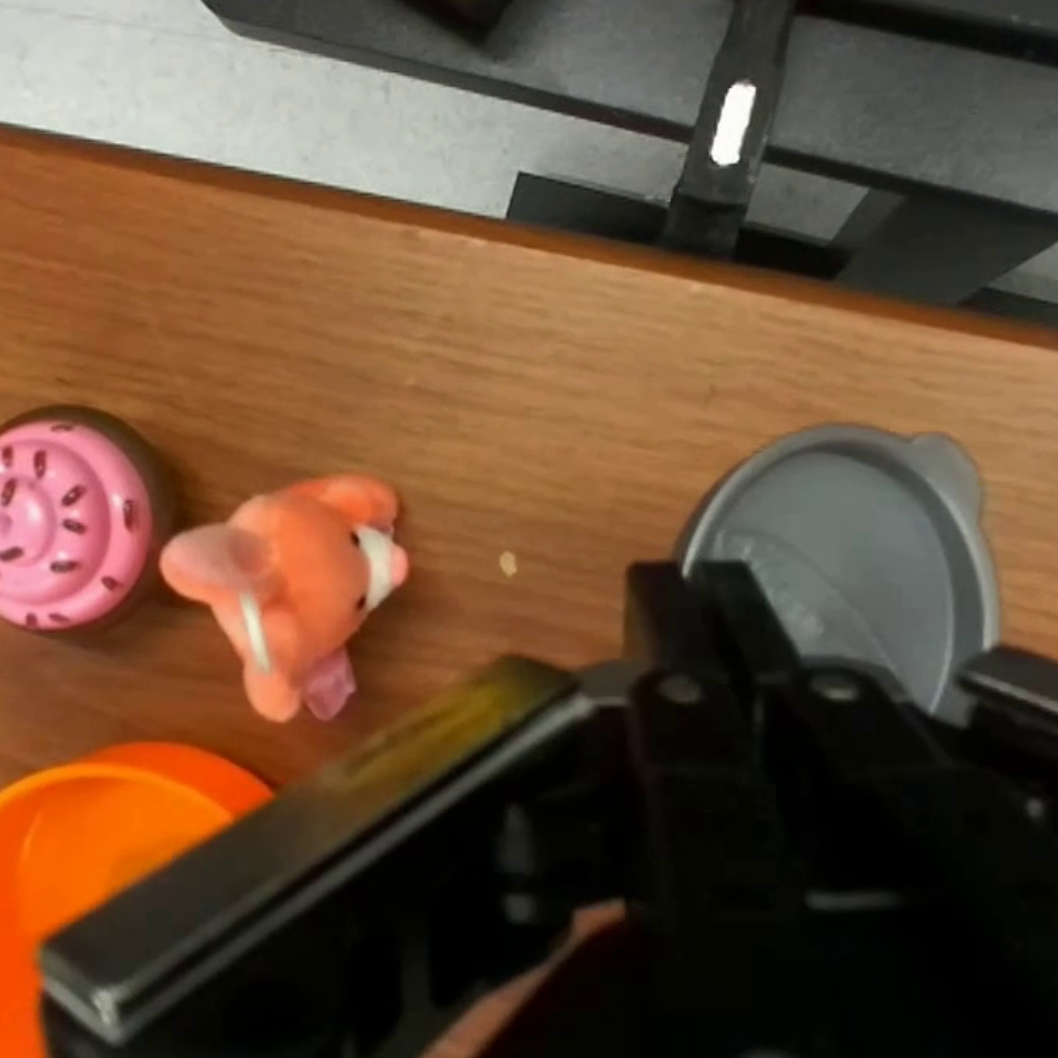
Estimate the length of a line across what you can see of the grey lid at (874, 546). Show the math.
Actual span ≈ 4.9 cm
Edges: (722, 480), (997, 601)
Span in pixels = √((997 − 722)² + (601 − 480)²) = 300 px
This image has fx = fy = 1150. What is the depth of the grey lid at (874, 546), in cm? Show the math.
Distance from the camera = focal length × actual span / span in pixels = 1150 × 4.9 / 300 = 18.8 cm
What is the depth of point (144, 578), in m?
0.26
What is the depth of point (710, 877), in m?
0.09
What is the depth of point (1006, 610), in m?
0.26
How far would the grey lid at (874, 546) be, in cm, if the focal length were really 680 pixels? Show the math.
Distance from the camera = focal length × actual span / span in pixels = 680 × 4.9 / 300 = 11.1 cm
